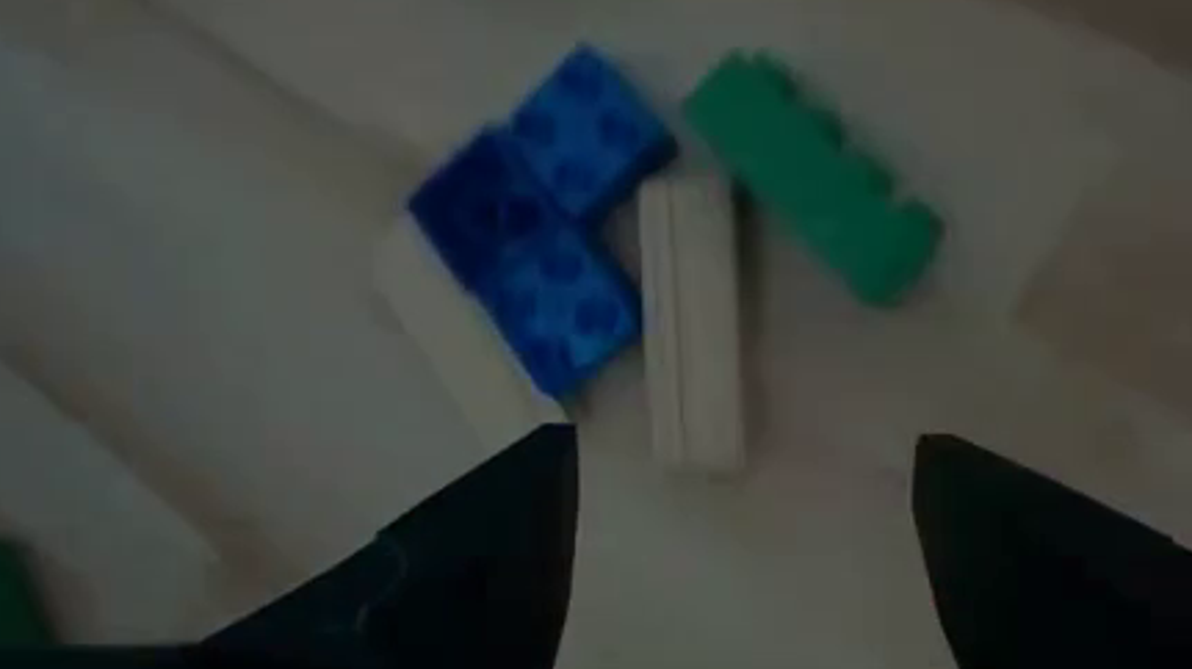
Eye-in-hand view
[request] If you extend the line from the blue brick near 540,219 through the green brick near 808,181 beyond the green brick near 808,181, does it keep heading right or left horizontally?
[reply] right
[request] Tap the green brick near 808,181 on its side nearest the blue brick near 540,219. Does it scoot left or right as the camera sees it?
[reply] right
